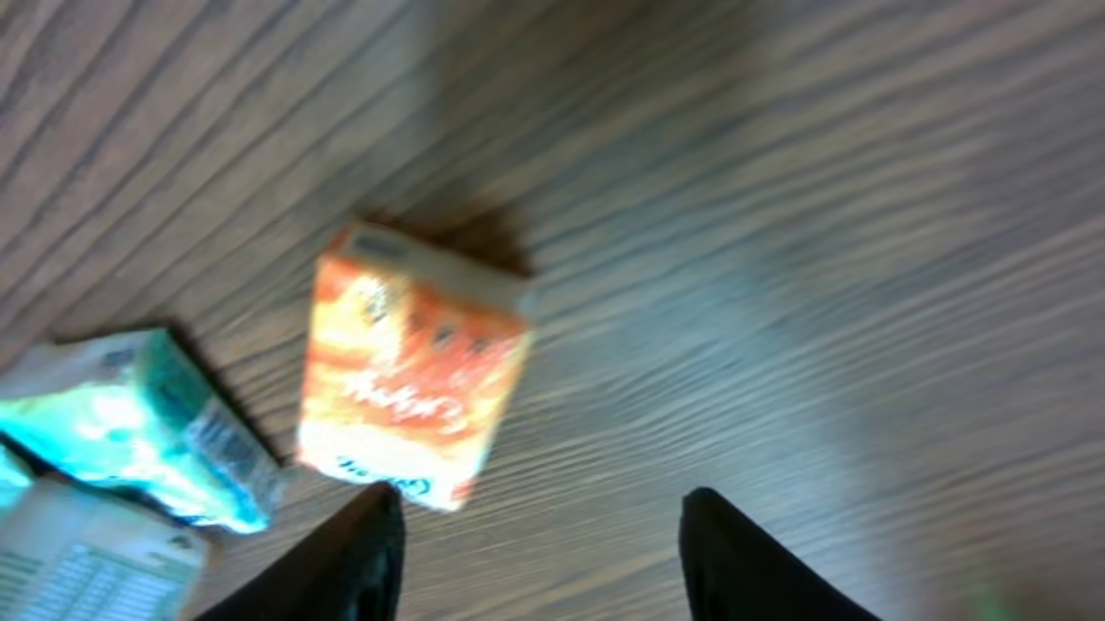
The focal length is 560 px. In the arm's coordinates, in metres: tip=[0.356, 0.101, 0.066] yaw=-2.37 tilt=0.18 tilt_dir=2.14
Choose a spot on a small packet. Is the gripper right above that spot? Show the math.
Small packet: pixel (113, 407)
Spot straight below the gripper: (558, 284)
Gap right in the picture ≈ -0.121 m
Gap up in the picture ≈ -0.026 m
Picture right, in the arm's axes = (cos(yaw), sin(yaw)) = (cos(-2.37), sin(-2.37)) = (-0.717, -0.697)
Picture up, in the arm's axes = (-sin(yaw), cos(yaw)) = (0.697, -0.717)
Move = gap right × picture right + gap up × picture up = -0.121 × (-0.717, -0.697) + (-0.026) × (0.697, -0.717) = (0.069, 0.103) m
New position = tip + move = (0.356, 0.101) + (0.069, 0.103) = (0.425, 0.204) m
Length of the move = √(0.069² + 0.103²) = 0.124 m
Lined up (within 0.02 m)? 0.124 ≥ 0.02, so no
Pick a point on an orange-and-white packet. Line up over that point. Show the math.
Orange-and-white packet: pixel (420, 325)
Spot straight below the gripper: (558, 284)
Gap right in the picture ≈ -0.029 m
Gap up in the picture ≈ 0.012 m (measured in the arm's xy plane; from this camera angle, the point appears below the landing spot)
Picture right, in the arm's axes = (cos(yaw), sin(yaw)) = (cos(-2.37), sin(-2.37)) = (-0.717, -0.697)
Picture up, in the arm's axes = (-sin(yaw), cos(yaw)) = (0.697, -0.717)
Move = gap right × picture right + gap up × picture up = -0.029 × (-0.717, -0.697) + 0.012 × (0.697, -0.717) = (0.029, 0.012) m
New position = tip + move = (0.356, 0.101) + (0.029, 0.012) = (0.385, 0.113) m
Length of the move = √(0.029² + 0.012²) = 0.031 m
Lined up already (within 0.02 m)? 0.031 ≥ 0.02, so no
